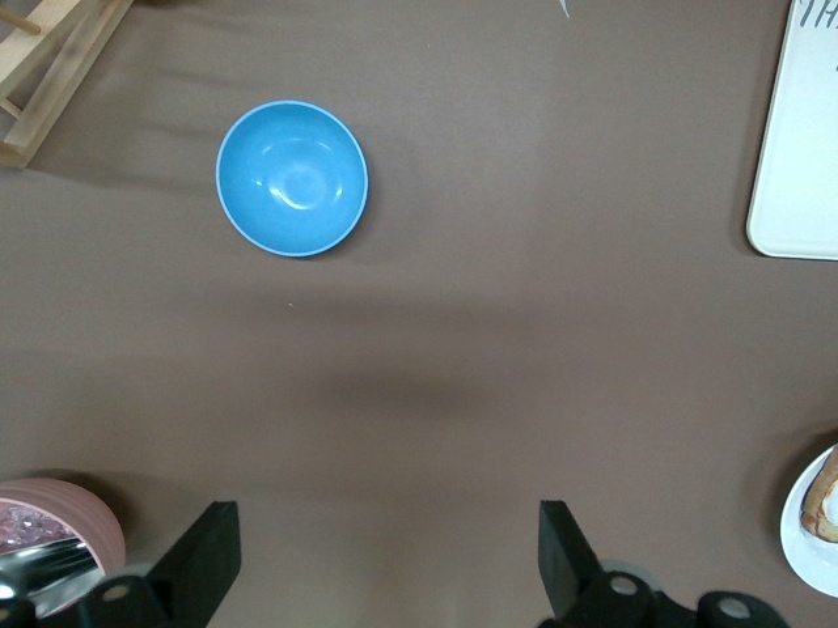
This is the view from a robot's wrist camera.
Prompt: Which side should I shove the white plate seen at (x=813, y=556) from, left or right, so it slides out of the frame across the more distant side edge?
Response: right

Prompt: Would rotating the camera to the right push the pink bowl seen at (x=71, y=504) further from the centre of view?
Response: yes

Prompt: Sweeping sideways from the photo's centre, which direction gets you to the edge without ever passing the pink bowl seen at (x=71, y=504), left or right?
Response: right

